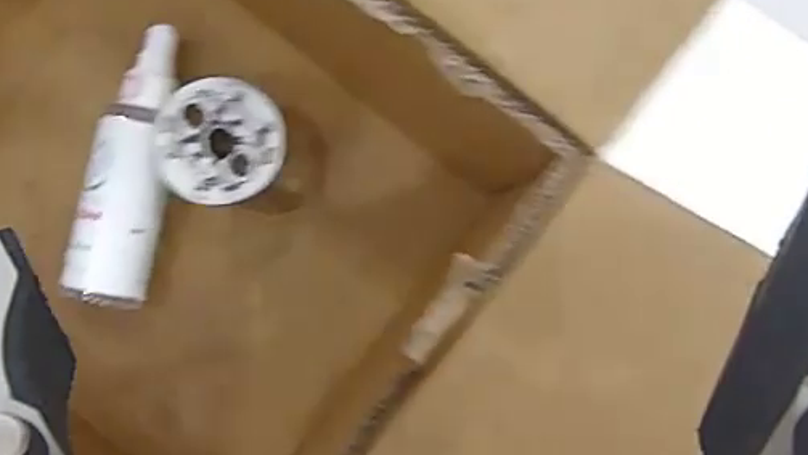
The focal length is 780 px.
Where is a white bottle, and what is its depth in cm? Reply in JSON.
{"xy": [110, 256], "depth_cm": 37.7}
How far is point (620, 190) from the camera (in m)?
0.26
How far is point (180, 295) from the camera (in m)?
0.40
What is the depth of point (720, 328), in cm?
23.9
